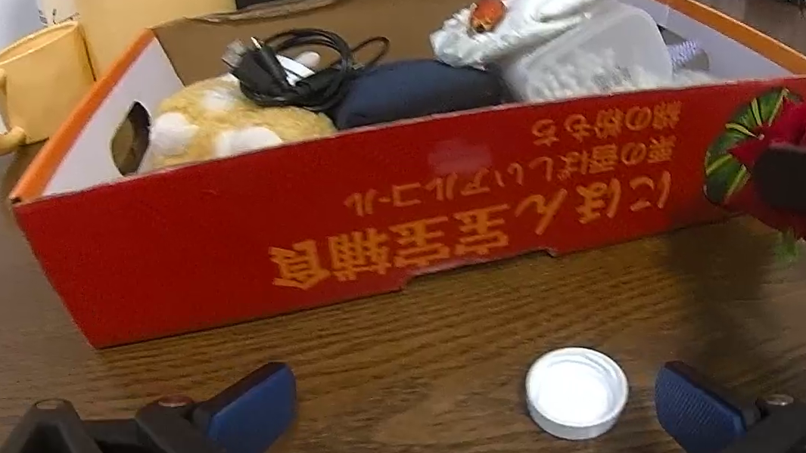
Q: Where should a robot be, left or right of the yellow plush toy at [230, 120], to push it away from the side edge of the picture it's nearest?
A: left
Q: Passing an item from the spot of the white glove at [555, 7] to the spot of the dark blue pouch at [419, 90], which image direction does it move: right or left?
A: left
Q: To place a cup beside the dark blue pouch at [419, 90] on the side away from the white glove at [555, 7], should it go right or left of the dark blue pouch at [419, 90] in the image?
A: left
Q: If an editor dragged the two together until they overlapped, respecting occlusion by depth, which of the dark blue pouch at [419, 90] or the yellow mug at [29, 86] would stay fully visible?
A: the dark blue pouch
